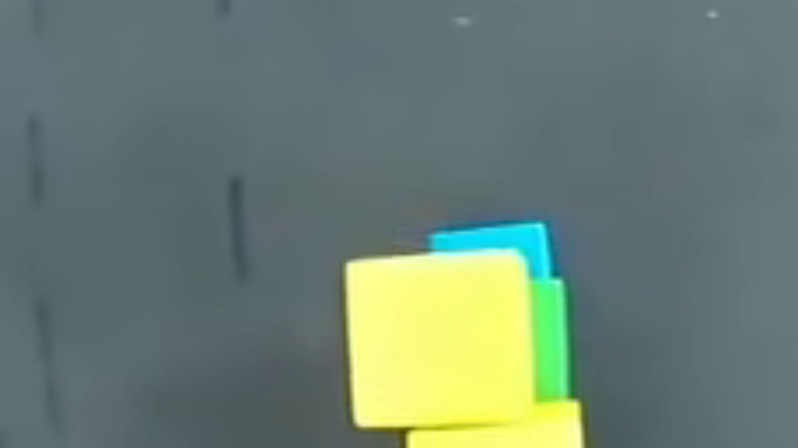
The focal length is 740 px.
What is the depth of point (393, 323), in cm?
12.8
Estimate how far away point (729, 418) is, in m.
0.202
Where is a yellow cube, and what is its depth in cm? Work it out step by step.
Pixel: (435, 320)
Endpoints: (347, 344), (529, 336)
Size in pixels = √((529 - 347)² + (344 - 336)²) = 182 px
Actual size ≈ 3.2 cm
Distance from the camera = focal length · actual size / size in pixels = 740 · 3.2 / 182 = 13.0 cm
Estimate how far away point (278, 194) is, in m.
0.226
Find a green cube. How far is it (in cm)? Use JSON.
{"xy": [551, 302], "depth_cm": 15.8}
